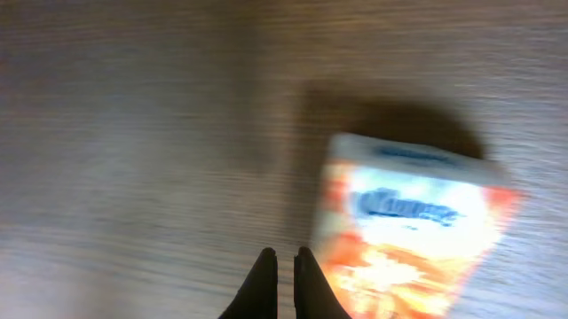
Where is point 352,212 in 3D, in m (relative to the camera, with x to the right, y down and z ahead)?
(0.025, 0.019, 0.100)

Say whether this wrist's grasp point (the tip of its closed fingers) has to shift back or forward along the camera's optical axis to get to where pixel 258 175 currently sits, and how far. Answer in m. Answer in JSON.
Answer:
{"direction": "forward", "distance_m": 0.029}

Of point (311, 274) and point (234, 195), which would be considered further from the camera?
point (234, 195)

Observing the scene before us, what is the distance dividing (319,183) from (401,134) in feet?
0.121

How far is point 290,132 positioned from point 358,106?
0.027 m

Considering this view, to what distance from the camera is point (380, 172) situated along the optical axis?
9.2cm

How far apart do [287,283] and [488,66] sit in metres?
0.129

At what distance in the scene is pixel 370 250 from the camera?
0.342ft

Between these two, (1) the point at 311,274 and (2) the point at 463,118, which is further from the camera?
(2) the point at 463,118

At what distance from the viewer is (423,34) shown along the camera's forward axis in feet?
0.282

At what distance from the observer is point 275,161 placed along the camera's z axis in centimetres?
11.8

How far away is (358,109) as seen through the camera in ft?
0.331

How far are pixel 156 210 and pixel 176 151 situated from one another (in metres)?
0.041

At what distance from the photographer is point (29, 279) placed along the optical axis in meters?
0.214

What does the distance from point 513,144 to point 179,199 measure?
13.7 cm

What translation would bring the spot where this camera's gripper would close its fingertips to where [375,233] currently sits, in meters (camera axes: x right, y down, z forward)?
(0.033, -0.008, 0.006)

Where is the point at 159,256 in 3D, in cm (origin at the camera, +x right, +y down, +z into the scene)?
(-7.0, 5.7, 16.5)

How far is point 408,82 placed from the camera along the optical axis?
0.306 feet

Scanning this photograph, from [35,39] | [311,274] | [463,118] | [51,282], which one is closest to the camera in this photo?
[311,274]

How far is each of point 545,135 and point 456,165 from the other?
2.9 centimetres

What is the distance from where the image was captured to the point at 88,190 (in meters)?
0.153

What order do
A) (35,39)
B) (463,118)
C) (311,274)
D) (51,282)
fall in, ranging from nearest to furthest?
1. (311,274)
2. (463,118)
3. (35,39)
4. (51,282)

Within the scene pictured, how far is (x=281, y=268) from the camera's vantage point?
0.481ft

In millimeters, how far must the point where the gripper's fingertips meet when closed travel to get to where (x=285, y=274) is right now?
59

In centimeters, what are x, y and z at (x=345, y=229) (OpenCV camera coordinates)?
(2.3, 2.6, 10.4)

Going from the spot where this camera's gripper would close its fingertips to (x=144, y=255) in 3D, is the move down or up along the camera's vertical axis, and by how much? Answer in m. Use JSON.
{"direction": "down", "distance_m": 0.023}

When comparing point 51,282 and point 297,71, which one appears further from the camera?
point 51,282
